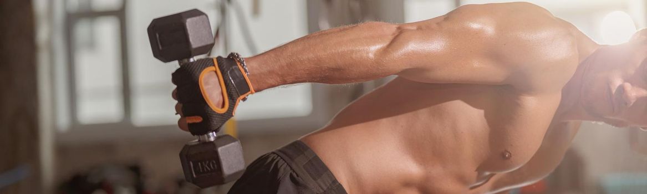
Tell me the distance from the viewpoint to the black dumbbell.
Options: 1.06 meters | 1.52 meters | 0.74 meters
1.52 meters
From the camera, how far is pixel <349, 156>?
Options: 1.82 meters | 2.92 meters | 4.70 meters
1.82 meters
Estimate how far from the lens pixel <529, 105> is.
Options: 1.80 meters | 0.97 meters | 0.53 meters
1.80 meters
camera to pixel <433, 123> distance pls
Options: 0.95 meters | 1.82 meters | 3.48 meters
1.82 meters
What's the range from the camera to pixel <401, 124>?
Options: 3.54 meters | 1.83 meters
1.83 meters
